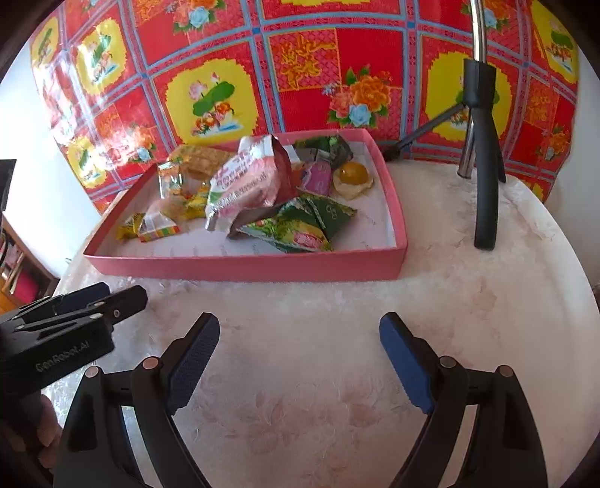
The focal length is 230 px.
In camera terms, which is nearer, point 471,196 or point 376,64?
point 376,64

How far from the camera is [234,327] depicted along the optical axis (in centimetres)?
13.2

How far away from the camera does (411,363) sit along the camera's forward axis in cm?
7.3

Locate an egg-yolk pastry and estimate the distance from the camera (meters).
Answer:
(353, 176), 0.192 meters

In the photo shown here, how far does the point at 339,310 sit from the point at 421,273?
6.2 cm

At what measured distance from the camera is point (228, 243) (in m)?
0.179

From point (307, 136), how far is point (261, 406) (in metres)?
0.249

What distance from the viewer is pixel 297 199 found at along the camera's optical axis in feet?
0.464

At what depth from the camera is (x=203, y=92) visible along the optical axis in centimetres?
19.7

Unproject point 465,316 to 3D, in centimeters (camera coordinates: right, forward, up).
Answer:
(10.3, 11.4, -4.1)

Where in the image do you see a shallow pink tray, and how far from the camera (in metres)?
[244,268], 0.137 metres

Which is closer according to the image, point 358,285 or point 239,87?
point 358,285

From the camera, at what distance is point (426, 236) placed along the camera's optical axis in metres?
0.158

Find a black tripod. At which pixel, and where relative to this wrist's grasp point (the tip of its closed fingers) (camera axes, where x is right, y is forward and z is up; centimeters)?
[484,150], offset (14.4, -0.3, 11.5)

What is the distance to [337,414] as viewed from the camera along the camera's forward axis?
0.094 m

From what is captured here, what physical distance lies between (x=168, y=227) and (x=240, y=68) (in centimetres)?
17.8

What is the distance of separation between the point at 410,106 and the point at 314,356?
0.246 m

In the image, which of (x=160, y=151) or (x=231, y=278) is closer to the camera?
(x=231, y=278)

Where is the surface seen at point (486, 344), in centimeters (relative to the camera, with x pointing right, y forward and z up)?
(11.4, 9.9, -5.7)

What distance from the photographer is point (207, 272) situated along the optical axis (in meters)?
0.144
